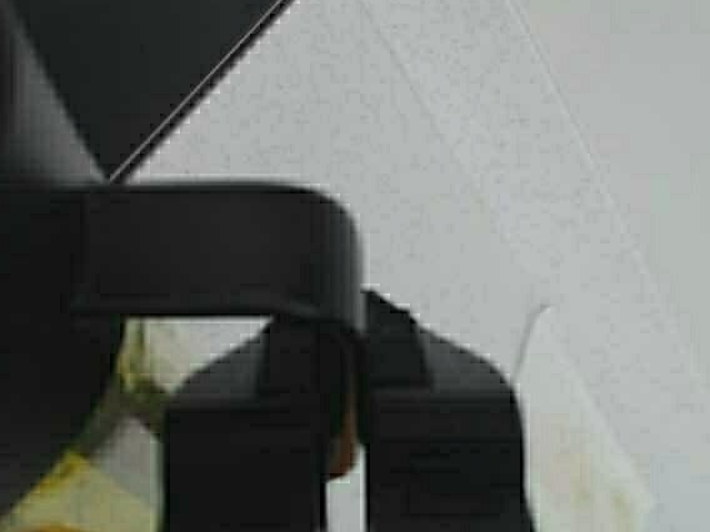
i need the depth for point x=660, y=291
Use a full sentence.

The camera sees point x=660, y=291 at a depth of 61.0 centimeters.

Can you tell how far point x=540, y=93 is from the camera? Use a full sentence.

By my estimate, point x=540, y=93 is 50.7 centimeters from the camera.

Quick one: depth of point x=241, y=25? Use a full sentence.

Seen from the camera, point x=241, y=25 lies at a depth of 44.5 centimeters.

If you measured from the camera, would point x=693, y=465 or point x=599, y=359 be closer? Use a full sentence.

Of point x=693, y=465 and point x=599, y=359, the camera is closer to point x=599, y=359.

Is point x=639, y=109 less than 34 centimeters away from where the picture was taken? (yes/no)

no

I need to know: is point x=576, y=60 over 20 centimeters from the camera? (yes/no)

yes

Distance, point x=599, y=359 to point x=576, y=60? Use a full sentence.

Point x=576, y=60 lies at a distance from point x=599, y=359 of about 29.9 centimeters.

